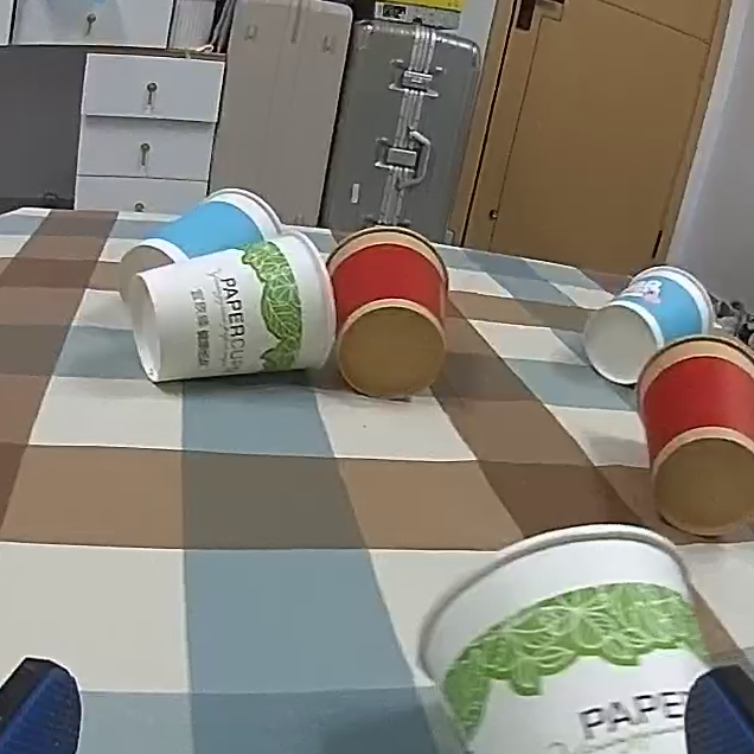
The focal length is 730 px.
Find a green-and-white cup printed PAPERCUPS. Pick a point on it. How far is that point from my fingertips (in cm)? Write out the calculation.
Where the fingertips would meet: at (381, 659), depth: about 13.1 cm
Green-and-white cup printed PAPERCUPS: at (257, 307), depth: about 36.4 cm
Ahead = object depth - fingertip depth = 36.4 - 13.1 = 23.3 cm
Right of the fingertips: about -6.4 cm
Down from the fingertips: about -11.7 cm
Distance = sqrt(ahead^2 + right^2 + down^2) = sqrt(23.3^2 + (-6.4)^2 + (-11.7)^2) = 26.8 cm
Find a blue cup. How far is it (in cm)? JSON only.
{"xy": [659, 307], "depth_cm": 48.4}
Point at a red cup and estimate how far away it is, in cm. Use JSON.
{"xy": [389, 275], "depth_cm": 40.4}
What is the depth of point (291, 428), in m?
0.371
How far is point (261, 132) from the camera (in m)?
1.782
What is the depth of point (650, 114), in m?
2.930
